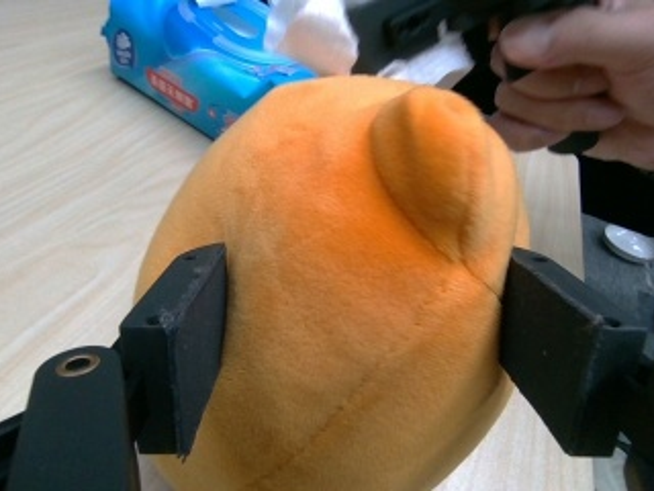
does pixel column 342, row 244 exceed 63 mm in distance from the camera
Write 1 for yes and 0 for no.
1

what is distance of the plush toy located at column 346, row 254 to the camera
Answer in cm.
8.3 cm.

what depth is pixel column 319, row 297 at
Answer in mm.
83 mm.

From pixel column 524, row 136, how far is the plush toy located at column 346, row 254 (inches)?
6.7 in.

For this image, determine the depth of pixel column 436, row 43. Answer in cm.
16.0 cm.

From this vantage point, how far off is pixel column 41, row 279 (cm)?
20.0 cm.

